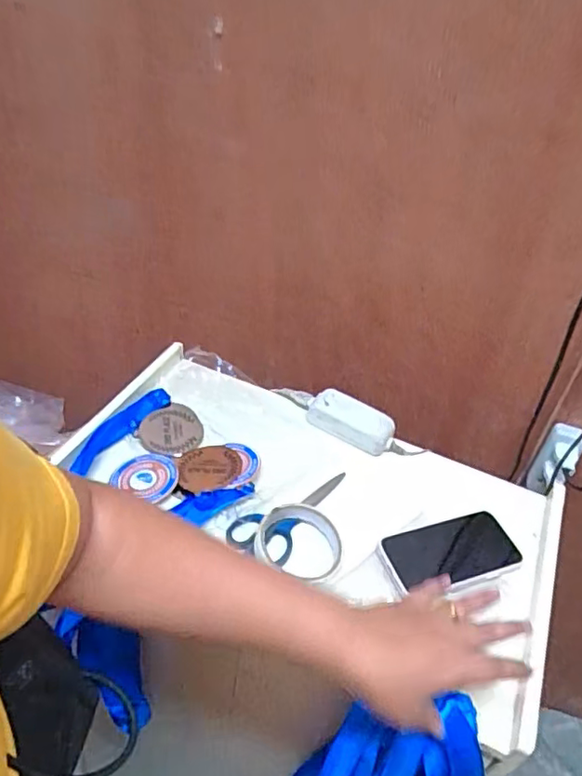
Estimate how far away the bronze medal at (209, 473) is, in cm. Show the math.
Edge pixels: (177, 468), (241, 468)
Physical size ≈ 7.0 cm
Size in pixels = 241 − 177 = 64 px
Focal length ≈ 590 px
Distance = focal length × physical size ÷ size in pixels = 590 × 7.0 ÷ 64 = 64.5 cm
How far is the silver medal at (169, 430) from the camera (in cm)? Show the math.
Edge pixels: (136, 431), (203, 431)
Physical size ≈ 7.9 cm
Size in pixels = 203 − 136 = 67 px
Distance = focal length × physical size ÷ size in pixels = 590 × 7.9 ÷ 67 = 69.6 cm
